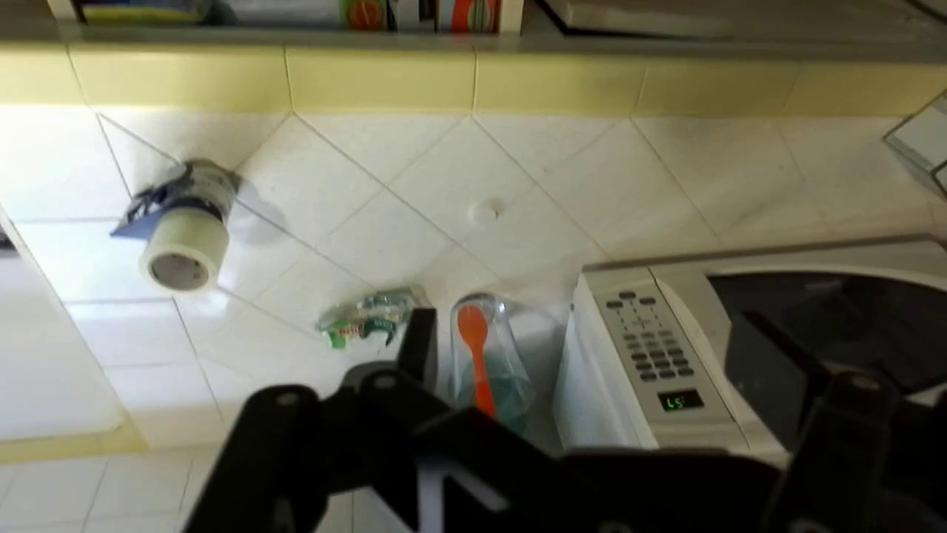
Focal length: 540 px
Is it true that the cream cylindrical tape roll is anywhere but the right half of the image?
yes
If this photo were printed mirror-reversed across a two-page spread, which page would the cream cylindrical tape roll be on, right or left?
right
